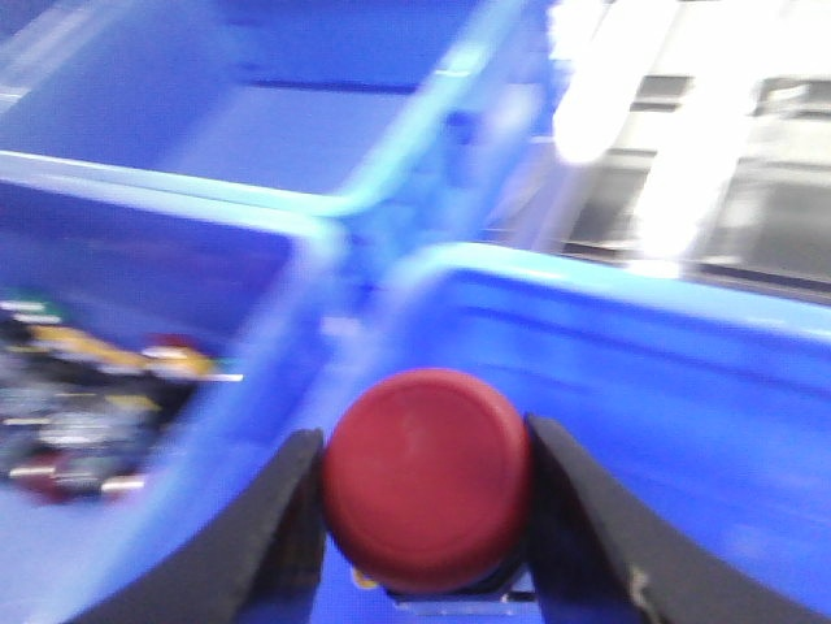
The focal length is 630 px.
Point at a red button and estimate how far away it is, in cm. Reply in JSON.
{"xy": [429, 455], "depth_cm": 10.2}
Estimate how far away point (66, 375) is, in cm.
50.6
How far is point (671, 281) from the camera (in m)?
0.23
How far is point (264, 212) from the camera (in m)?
0.32
